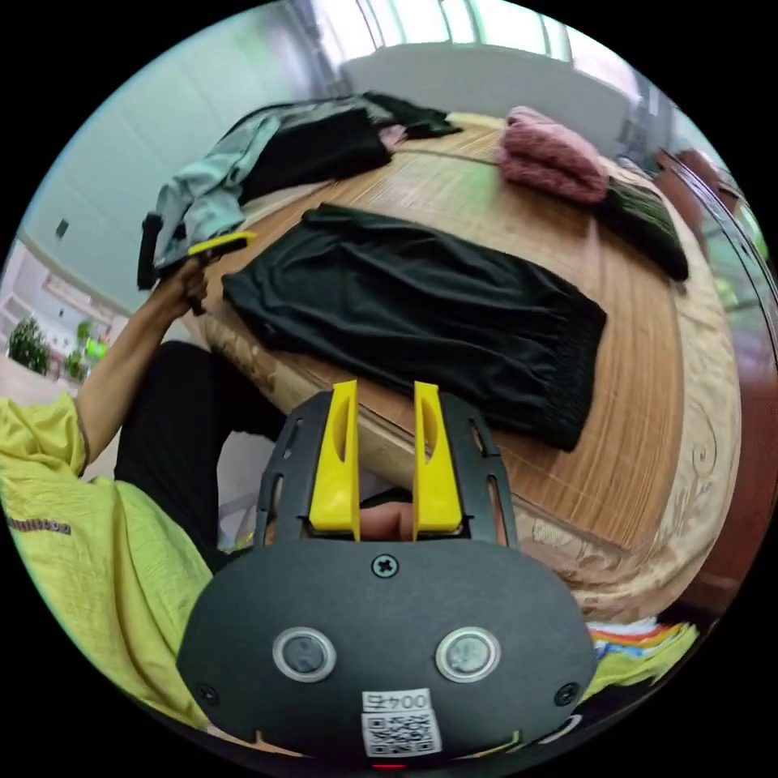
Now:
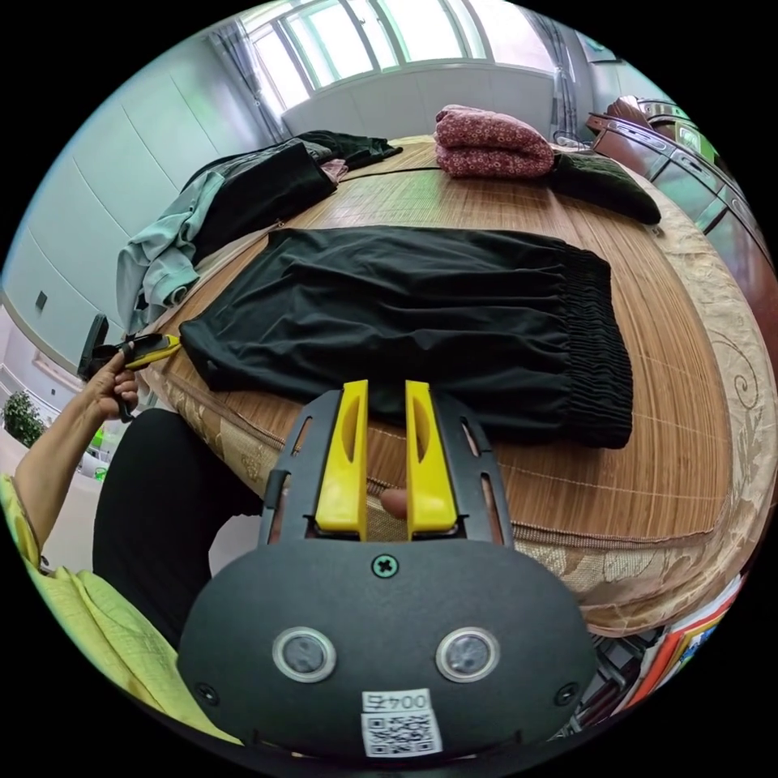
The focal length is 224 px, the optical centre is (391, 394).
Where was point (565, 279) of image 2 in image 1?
[568, 324]
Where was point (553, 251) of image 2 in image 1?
[567, 297]
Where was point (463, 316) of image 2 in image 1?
[485, 334]
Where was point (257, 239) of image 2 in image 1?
[308, 194]
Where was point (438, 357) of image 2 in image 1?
[460, 362]
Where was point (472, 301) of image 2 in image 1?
[494, 323]
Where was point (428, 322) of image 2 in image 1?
[458, 331]
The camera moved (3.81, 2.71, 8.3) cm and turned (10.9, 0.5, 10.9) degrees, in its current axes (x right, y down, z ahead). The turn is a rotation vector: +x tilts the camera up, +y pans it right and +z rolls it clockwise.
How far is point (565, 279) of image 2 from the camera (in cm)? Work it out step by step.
Same point in image 1: (568, 324)
Lens distortion: too large to triangulate
Estimated depth: about 17.0 cm
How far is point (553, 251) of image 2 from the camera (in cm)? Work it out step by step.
Same point in image 1: (567, 297)
Lens distortion: too large to triangulate
Estimated depth: about 17.6 cm
